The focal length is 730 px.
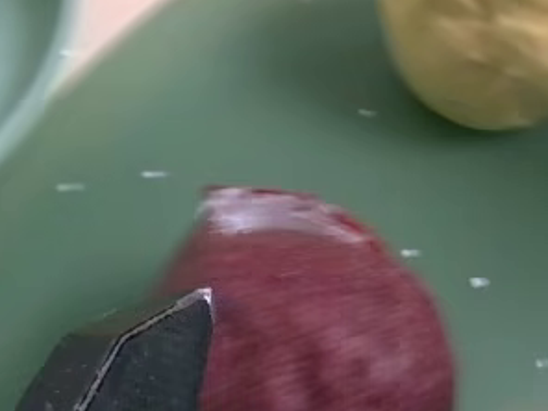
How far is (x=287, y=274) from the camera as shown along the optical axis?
0.124 m

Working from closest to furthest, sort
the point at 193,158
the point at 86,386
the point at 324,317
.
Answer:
the point at 86,386 → the point at 324,317 → the point at 193,158

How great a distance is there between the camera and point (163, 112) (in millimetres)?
206

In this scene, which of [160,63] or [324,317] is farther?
[160,63]

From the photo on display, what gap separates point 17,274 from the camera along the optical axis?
0.171 meters

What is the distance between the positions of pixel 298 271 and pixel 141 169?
0.080 meters

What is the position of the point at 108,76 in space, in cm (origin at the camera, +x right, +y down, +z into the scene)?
(-4.4, -3.5, 21.2)

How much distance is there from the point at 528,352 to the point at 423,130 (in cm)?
7.3

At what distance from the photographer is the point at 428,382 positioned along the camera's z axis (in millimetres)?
122

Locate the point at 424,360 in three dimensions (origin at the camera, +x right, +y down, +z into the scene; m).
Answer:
(0.026, 0.027, 0.123)

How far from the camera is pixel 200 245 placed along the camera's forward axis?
0.133 meters

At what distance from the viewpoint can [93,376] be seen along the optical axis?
2.85 inches

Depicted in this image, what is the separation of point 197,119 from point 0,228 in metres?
0.057

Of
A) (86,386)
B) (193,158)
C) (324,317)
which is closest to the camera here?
(86,386)

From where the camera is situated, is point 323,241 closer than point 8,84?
Yes

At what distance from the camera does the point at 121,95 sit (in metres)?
0.208

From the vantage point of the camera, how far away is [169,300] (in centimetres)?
9.5

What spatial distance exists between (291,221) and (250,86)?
8.9 cm

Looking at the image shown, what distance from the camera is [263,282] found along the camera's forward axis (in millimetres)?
123

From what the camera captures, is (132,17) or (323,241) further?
(132,17)

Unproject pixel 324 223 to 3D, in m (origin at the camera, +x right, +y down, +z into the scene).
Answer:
(0.010, 0.003, 0.137)

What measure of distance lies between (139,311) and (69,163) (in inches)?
4.34

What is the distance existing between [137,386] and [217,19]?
0.170 m
